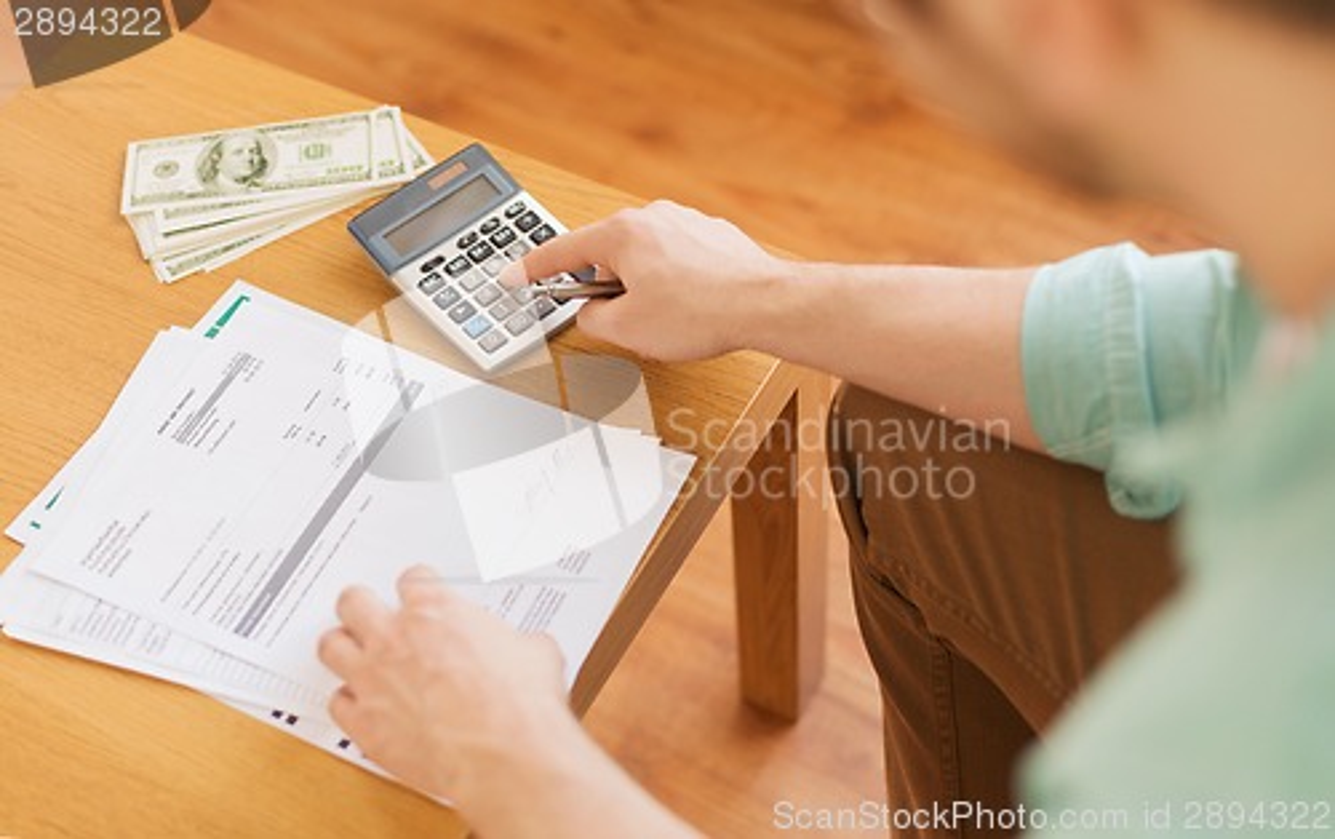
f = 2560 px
Input: What's the z-distance of the hundred dollar bill seen at (252, 164) from the camera? Reply in plain English.
Output: Around 1.5 metres.
Input: Please identify which of the spot at (1208, 22) and the spot at (137, 265) is nearest the camera. Reply in plain English.
Output: Looks like the spot at (1208, 22).
Input: Camera-to-spot at (535, 335) range? Reply in plain English.
Output: It's about 1.4 metres away.
Input: What's the camera's distance to the calculator? Reply in plain English.
Output: It's roughly 1.4 metres from the lens.
Input: Tell me the distance between the camera and the pen seen at (578, 289). Reply in plain English.
Output: It's roughly 1.4 metres from the lens.
Input: The pen seen at (578, 289) and the hundred dollar bill seen at (252, 164): distance? Reply in plain English.
Output: roughly 0.2 metres
